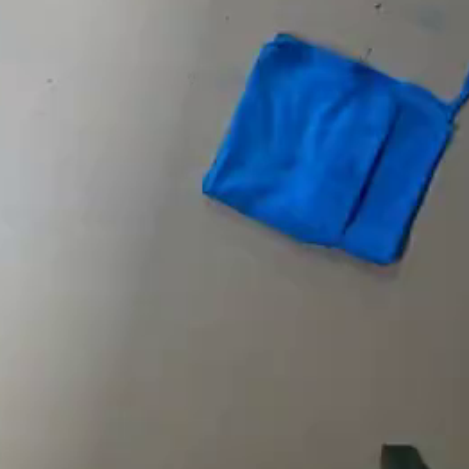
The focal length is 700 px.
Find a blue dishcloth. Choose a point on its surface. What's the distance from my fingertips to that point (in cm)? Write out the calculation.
Where the fingertips would meet: pixel (180, 451), depth ≈ 15.6 cm
Blue dishcloth: pixel (333, 144), depth ≈ 56.5 cm
Forward = object depth - fingertip depth = 56.5 - 15.6 = 40.9 cm
Right of the fingertips ≈ 10.2 cm
Down from the fingertips ≈ -10.7 cm
Total distance = √(forward² + right² + down²) = √(40.9² + 10.2² + (-10.7)²) = 43.5 cm
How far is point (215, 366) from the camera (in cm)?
60.7
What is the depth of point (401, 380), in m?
0.60
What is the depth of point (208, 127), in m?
0.58
